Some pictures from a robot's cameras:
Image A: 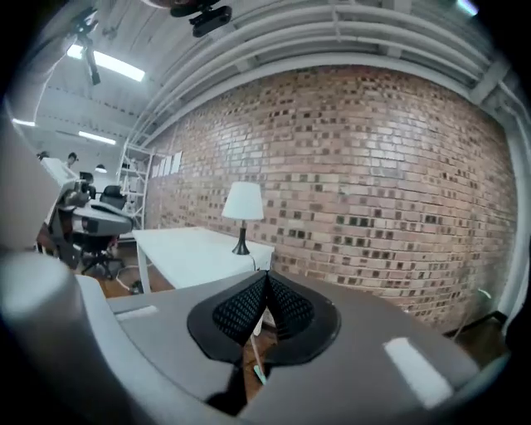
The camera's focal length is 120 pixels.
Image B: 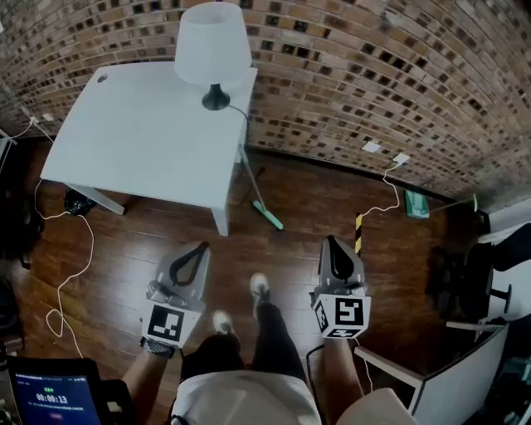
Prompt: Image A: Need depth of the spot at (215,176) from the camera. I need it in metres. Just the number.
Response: 1.097

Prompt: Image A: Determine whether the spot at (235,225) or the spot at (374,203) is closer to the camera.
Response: spot at (374,203)

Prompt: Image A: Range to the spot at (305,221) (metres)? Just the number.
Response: 0.760

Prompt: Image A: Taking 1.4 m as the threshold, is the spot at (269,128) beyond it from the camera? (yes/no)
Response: No

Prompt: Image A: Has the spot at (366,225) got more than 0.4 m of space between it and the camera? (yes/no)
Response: Yes

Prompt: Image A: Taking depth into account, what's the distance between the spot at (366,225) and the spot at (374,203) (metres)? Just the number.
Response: 0.136

